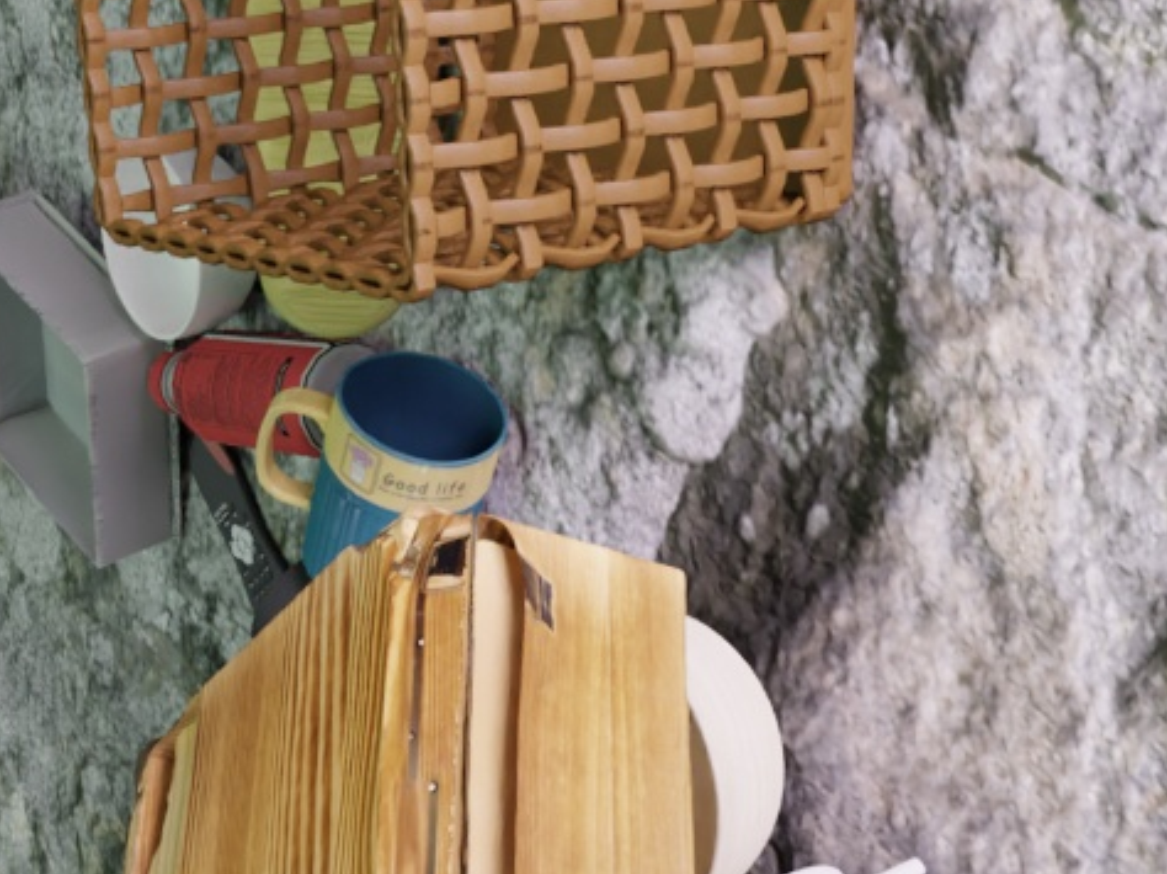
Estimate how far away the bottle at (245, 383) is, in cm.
120.0
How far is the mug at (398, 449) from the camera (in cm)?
110.2
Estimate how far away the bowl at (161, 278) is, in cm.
122.2
